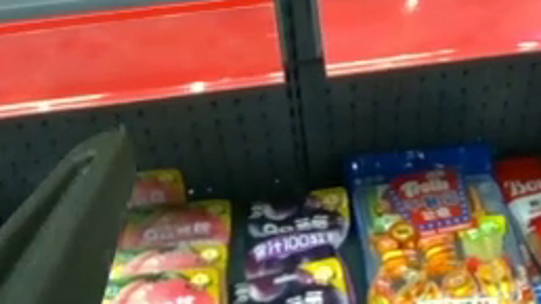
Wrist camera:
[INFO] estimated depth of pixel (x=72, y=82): 310 mm
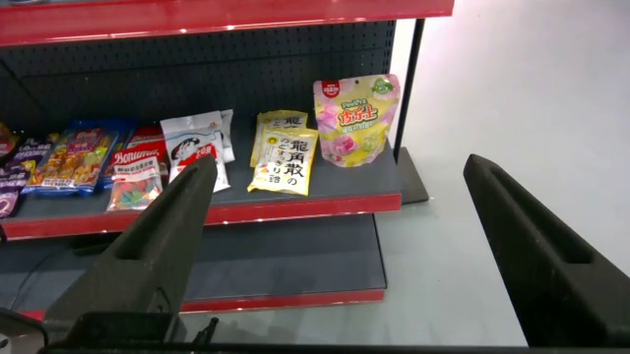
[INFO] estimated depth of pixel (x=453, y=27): 2003 mm
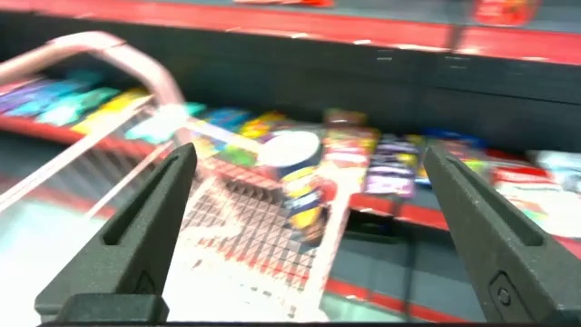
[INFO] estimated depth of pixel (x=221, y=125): 950 mm
